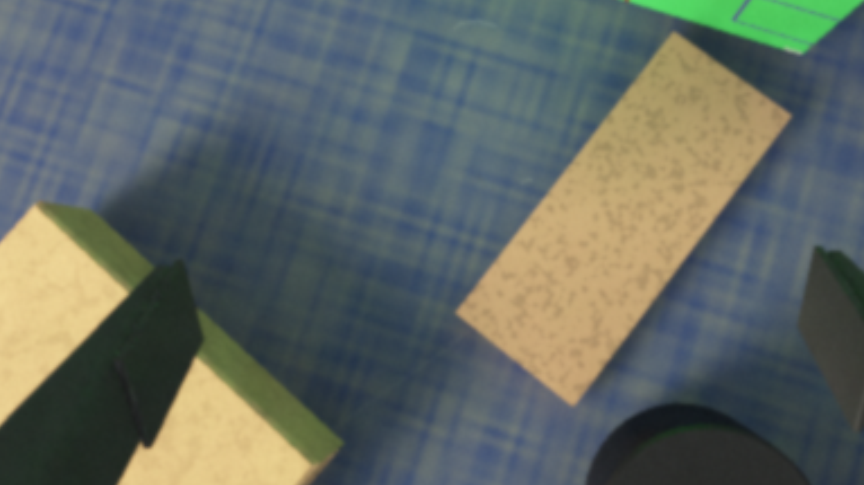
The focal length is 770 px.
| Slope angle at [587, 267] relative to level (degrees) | 0 |
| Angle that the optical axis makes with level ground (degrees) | 82 |
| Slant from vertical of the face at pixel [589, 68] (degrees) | 90 |
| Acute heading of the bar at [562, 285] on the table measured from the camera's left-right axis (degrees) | 52 |
